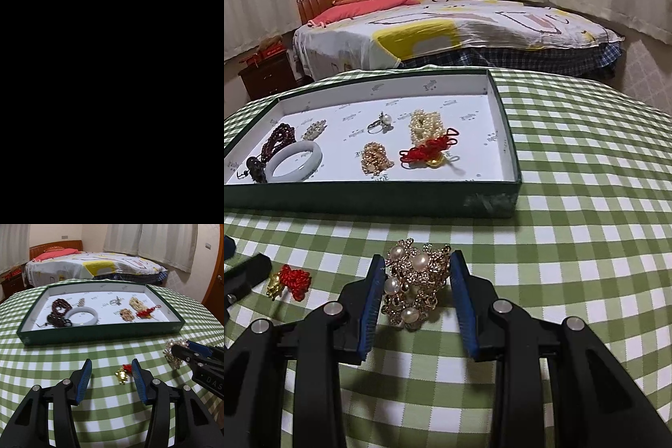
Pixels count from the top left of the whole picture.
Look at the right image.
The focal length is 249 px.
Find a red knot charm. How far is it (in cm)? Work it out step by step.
Pixel: (430, 153)
Endpoints: (427, 141), (439, 165)
Size in pixels = √((439 - 427)² + (165 - 141)²) = 27 px
Actual size ≈ 2.4 cm
Depth = focal length · actual size / size in pixels = 249 · 2.4 / 27 = 22.1 cm
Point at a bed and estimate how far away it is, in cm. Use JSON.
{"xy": [444, 28], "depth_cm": 49.5}
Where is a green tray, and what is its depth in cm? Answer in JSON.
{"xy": [359, 202], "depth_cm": 17.2}
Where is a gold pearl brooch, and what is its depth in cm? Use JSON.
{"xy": [416, 282], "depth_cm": 11.4}
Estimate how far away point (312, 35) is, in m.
1.105
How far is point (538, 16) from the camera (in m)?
0.758
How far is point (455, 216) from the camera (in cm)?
17.1
